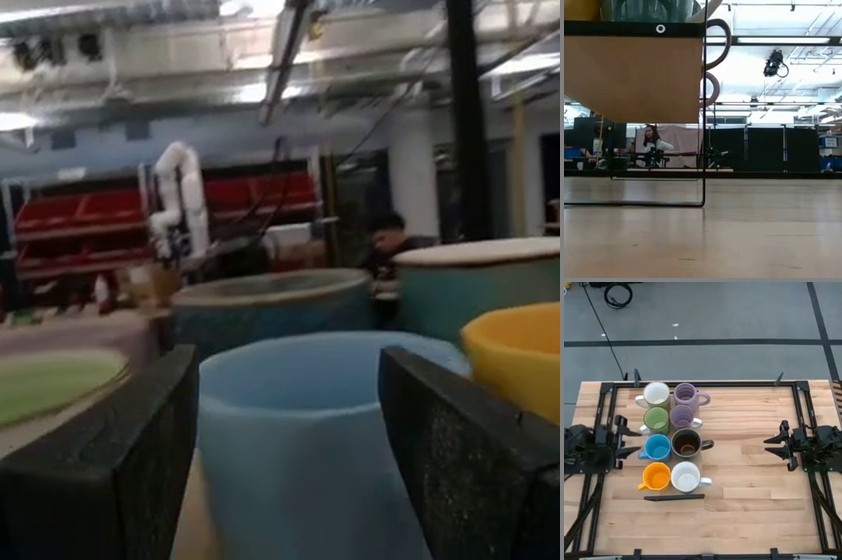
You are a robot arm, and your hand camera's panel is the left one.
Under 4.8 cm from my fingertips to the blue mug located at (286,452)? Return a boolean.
True
